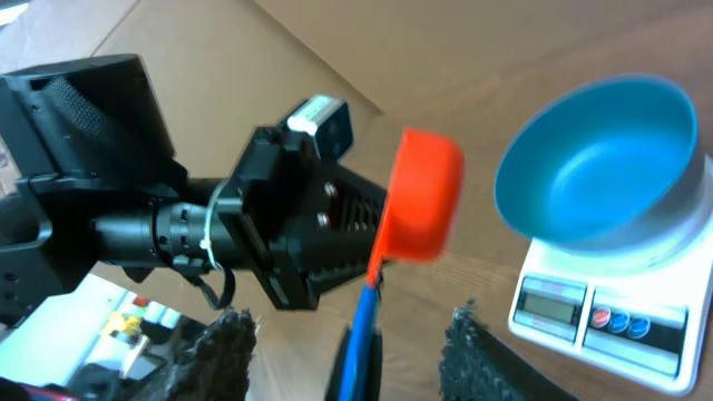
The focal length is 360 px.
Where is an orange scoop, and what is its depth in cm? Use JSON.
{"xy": [429, 165], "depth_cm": 15.0}
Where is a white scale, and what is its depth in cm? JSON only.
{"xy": [609, 306], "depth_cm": 30.9}
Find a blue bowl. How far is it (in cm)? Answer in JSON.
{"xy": [599, 155], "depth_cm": 36.8}
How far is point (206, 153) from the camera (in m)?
0.899
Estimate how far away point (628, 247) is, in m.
0.296
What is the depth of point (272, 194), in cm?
17.9
